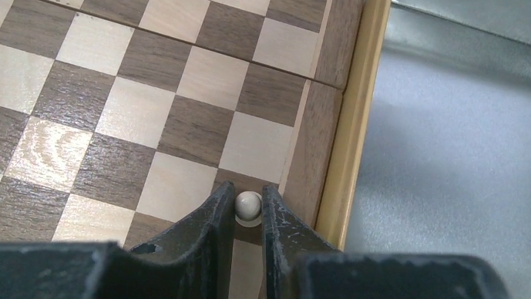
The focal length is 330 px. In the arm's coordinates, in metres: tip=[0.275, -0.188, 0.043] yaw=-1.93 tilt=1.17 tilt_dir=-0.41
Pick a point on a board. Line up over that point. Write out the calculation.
Board: pixel (102, 110)
Spot straight below the gripper: (248, 190)
Gap right in the image: about -0.071 m
Gap up in the image: about 0.038 m
Image right, in the arm's axes = (cos(yaw), sin(yaw)) = (cos(-1.93), sin(-1.93)) = (-0.352, -0.936)
Image up, in the arm's axes = (-sin(yaw), cos(yaw)) = (0.936, -0.352)
Move = gap right * image right + gap up * image up = -0.071 * (-0.352, -0.936) + 0.038 * (0.936, -0.352) = (0.061, 0.053) m
New position = tip + move = (0.275, -0.188) + (0.061, 0.053) = (0.336, -0.135) m
Length of the move = sqrt(0.061^2 + 0.053^2) = 0.081 m
Already lined up (within 0.02 m)? 0.081 >= 0.02, so no
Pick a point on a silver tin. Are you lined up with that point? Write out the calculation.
Silver tin: pixel (468, 156)
Spot straight below the gripper: (248, 190)
Gap right in the image: about 0.134 m
Gap up in the image: about 0.029 m
Image right, in the arm's axes = (cos(yaw), sin(yaw)) = (cos(-1.93), sin(-1.93)) = (-0.352, -0.936)
Image up, in the arm's axes = (-sin(yaw), cos(yaw)) = (0.936, -0.352)
Move = gap right * image right + gap up * image up = 0.134 * (-0.352, -0.936) + 0.029 * (0.936, -0.352) = (-0.020, -0.136) m
New position = tip + move = (0.275, -0.188) + (-0.020, -0.136) = (0.255, -0.324) m
Length of the move = sqrt((-0.020)^2 + (-0.136)^2) = 0.137 m
Lined up (within 0.02 m)? 0.137 >= 0.02, so no
